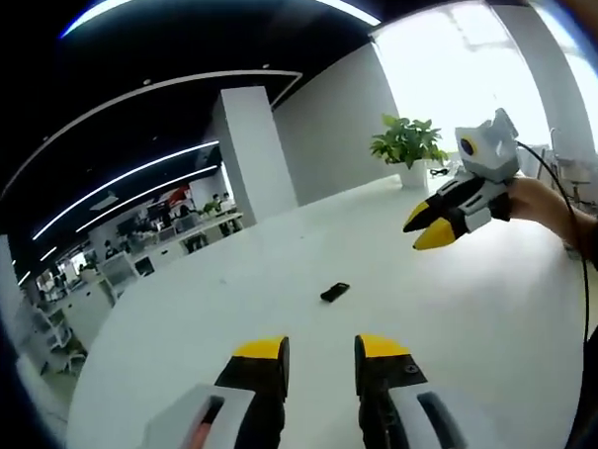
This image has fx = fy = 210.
**Nearer to camera: pixel (383, 265), or pixel (286, 158)?**
Pixel (383, 265)

**I'd like the distance from the camera to pixel (420, 85). Give it in meters.**
1.69 m

**Give me the range from the camera to pixel (420, 212). Give it in meters.**
0.23 m

**Depth-wise, which is further back, pixel (398, 256) or pixel (325, 135)?**
Pixel (325, 135)

**i need the depth for pixel (276, 153)
Give it in meters.**
3.10 m

